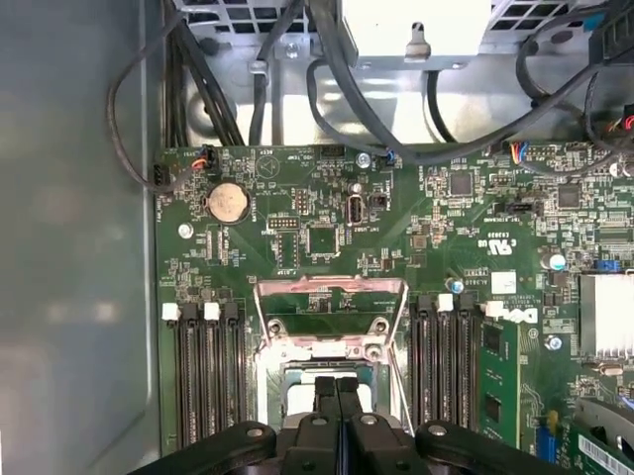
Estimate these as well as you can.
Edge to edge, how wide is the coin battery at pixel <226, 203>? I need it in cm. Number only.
2.3
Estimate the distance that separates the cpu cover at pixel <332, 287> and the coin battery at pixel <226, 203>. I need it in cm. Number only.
7.0
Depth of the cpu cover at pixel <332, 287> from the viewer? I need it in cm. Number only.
20.8
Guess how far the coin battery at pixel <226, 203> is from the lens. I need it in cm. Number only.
20.2
